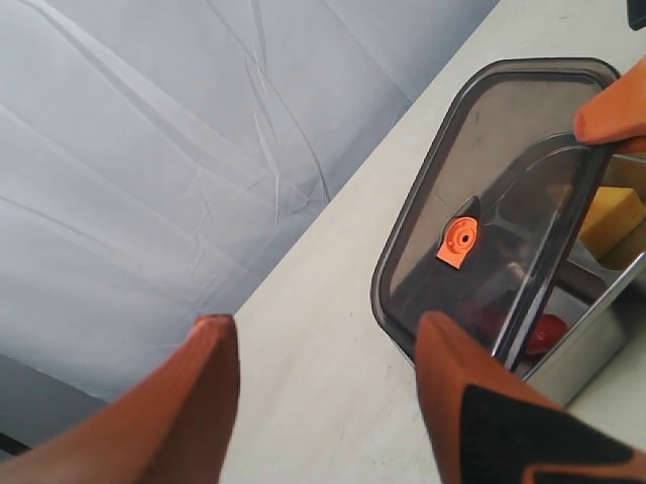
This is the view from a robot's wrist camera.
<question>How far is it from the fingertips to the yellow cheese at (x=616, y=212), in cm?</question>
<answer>32.8</answer>
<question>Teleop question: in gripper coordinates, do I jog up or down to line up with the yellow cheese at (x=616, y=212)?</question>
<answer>down</answer>
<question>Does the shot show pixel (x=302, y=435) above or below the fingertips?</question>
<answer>below</answer>
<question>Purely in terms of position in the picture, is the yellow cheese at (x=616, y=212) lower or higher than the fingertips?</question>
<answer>higher</answer>
